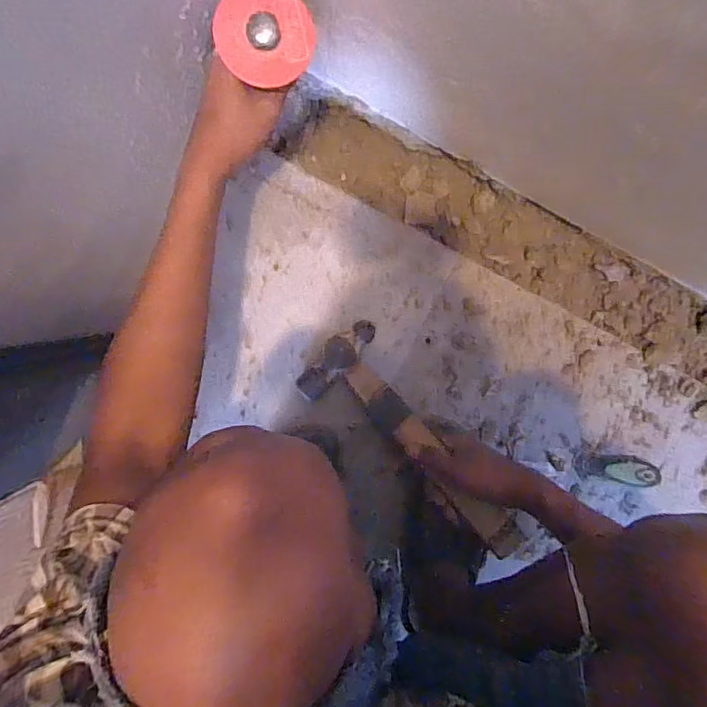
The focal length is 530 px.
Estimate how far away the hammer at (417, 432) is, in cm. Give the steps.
Edges: (308, 362), (523, 542)
Actual size parallel to the image plane ≈ 31.5 cm
Apparent size = √((523 - 308)² + (542 - 362)²) = 280 px
Distance from the camera = focal length × actual size / apparent size = 530 × 31.5 / 280 = 59.6 cm
